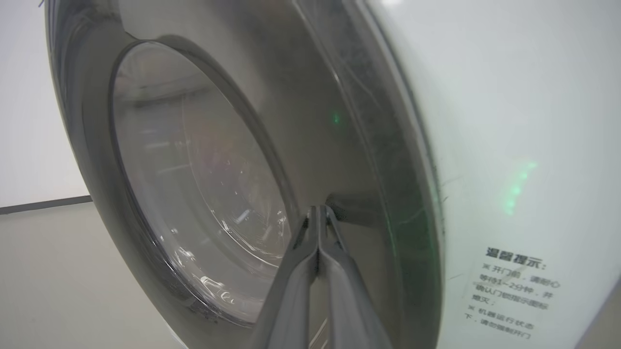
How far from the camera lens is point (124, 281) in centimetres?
72.2

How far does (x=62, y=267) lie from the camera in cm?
76.5

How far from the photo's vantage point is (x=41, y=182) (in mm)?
1043

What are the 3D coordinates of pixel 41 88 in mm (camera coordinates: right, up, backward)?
(-1077, 343, -911)

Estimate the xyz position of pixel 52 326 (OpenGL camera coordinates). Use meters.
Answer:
(-0.666, -0.402, -0.579)

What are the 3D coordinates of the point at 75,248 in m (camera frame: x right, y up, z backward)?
(-0.846, -0.276, -0.839)

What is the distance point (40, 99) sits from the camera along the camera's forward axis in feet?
3.02

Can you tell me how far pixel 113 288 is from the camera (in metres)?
0.70

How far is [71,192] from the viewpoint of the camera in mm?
1073

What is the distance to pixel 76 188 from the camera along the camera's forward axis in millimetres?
1082

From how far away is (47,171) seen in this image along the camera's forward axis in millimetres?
1032

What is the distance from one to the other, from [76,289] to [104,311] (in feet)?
0.54

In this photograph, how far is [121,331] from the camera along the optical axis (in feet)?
1.87
